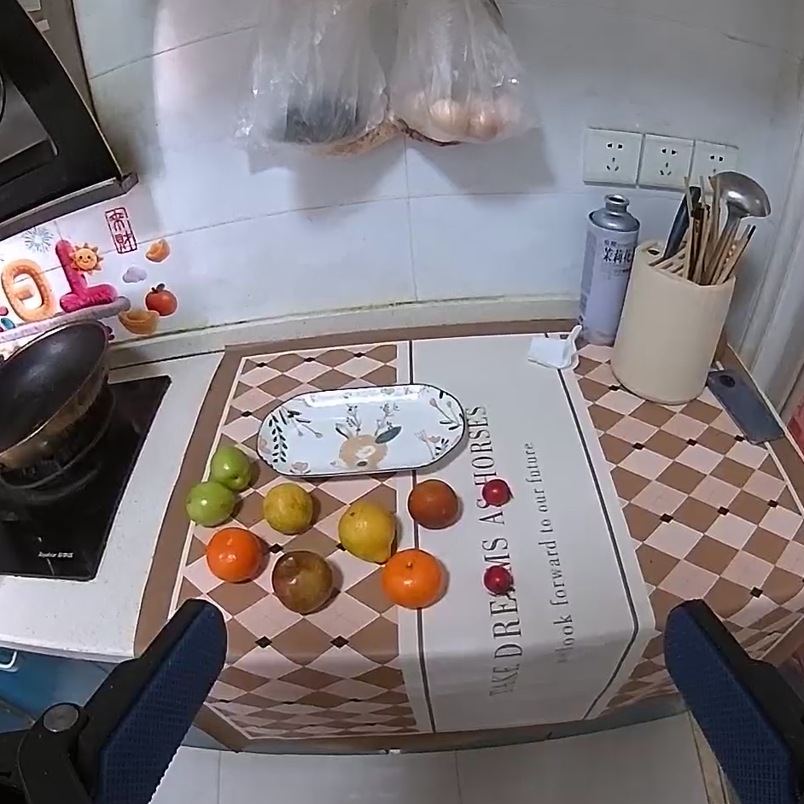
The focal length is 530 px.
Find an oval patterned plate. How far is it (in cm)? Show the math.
Pixel: (388, 429)
Endpoints: (257, 438), (465, 423)
Size in pixels = sqrt((465 - 257)^2 + (438 - 423)^2) = 209 px
Physical size ≈ 28.0 cm
Depth = focal length * physical size / size in pixels = 530 * 28.0 / 209 = 71.0 cm
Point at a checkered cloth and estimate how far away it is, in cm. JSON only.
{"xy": [720, 529], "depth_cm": 57.8}
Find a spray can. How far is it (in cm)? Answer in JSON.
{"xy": [611, 233], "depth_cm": 68.8}
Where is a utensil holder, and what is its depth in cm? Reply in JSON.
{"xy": [672, 317], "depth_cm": 63.1}
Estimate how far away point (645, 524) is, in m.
0.592
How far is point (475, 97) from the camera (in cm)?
52.3
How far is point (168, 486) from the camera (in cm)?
65.8
